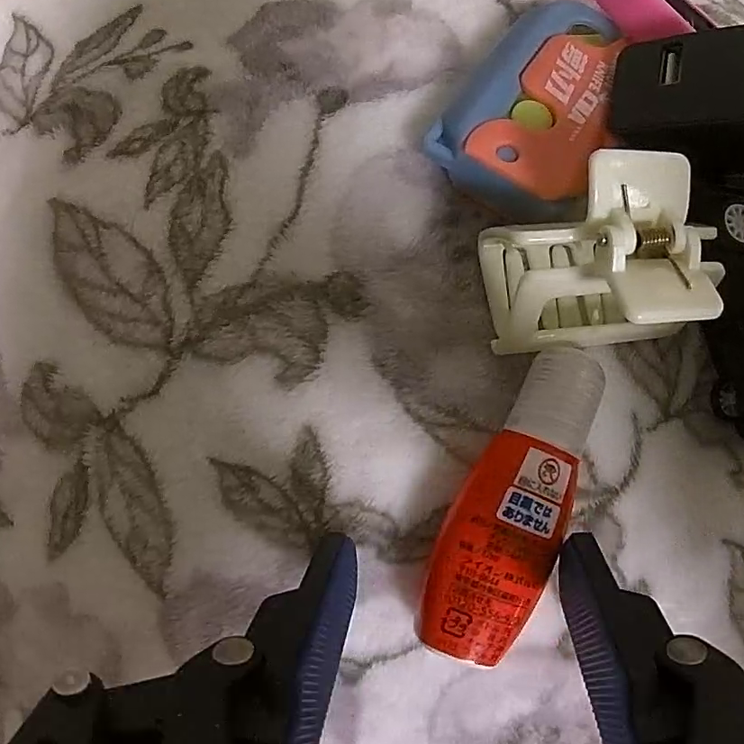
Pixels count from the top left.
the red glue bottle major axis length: 7.5 centimetres
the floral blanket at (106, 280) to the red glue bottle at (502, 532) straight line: 11.5 centimetres
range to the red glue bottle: 11.1 centimetres
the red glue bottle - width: 2.4 centimetres
